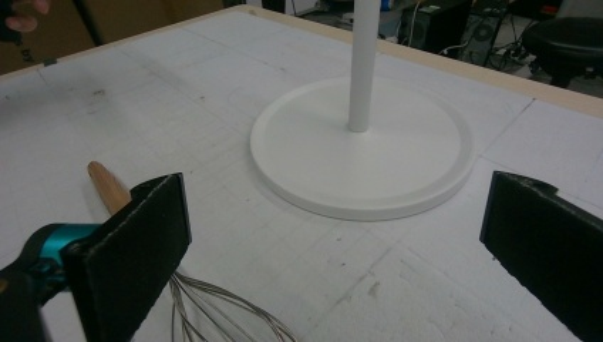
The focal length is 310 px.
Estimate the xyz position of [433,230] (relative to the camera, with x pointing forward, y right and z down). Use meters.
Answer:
(0.217, 0.093, 0.042)

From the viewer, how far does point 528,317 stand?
170 mm

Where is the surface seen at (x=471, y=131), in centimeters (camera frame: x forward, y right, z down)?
(27.9, 15.4, -3.5)

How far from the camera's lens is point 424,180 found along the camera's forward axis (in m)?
0.237

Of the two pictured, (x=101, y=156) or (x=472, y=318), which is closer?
(x=472, y=318)

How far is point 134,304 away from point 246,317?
0.434 ft

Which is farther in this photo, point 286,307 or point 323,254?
point 323,254

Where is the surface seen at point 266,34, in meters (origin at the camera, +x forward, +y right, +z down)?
(0.543, -0.061, -0.238)

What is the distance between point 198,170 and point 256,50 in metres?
0.281

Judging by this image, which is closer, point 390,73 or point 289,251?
point 289,251

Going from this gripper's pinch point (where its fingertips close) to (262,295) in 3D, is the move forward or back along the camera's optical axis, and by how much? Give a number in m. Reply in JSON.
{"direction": "forward", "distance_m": 0.079}

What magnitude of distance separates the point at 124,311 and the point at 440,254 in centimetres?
19.3

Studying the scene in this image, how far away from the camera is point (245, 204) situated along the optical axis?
248 millimetres

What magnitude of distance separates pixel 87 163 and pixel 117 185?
0.085 m

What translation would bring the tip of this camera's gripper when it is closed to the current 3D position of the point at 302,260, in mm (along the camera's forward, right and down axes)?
(95, -8, 53)

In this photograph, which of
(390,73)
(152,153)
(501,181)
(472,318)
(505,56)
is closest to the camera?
(501,181)

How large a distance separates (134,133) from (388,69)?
0.321 metres

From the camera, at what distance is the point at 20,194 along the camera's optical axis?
278 millimetres

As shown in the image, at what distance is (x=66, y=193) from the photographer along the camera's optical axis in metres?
0.275

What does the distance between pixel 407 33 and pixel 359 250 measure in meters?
1.665

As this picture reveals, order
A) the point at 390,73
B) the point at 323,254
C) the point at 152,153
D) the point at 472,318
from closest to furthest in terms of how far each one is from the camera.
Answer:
the point at 472,318 < the point at 323,254 < the point at 152,153 < the point at 390,73

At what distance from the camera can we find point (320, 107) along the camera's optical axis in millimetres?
328

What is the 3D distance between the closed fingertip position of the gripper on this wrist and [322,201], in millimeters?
118

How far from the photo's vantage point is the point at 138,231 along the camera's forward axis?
66 mm

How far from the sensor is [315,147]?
279mm

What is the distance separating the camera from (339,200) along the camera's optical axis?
229 mm

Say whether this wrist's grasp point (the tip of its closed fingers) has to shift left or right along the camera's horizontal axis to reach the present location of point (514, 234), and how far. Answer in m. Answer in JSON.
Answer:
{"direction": "right", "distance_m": 0.045}
